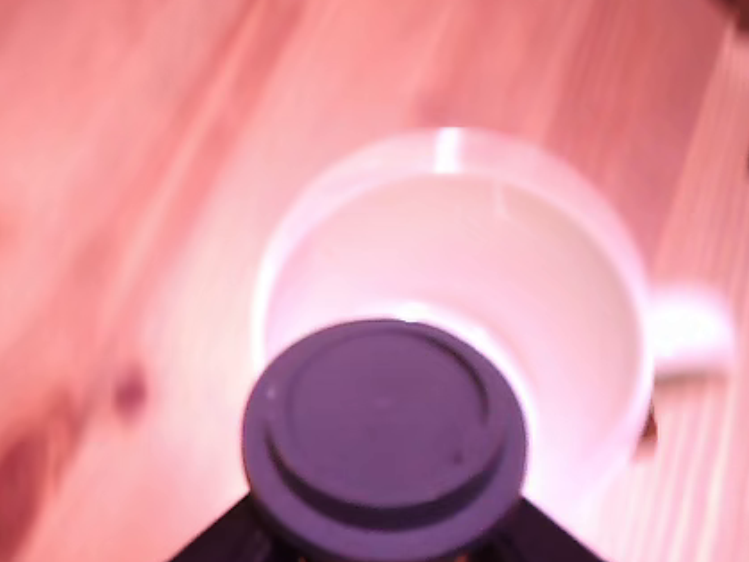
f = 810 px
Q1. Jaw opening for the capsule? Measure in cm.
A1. Approximately 3.0 cm.

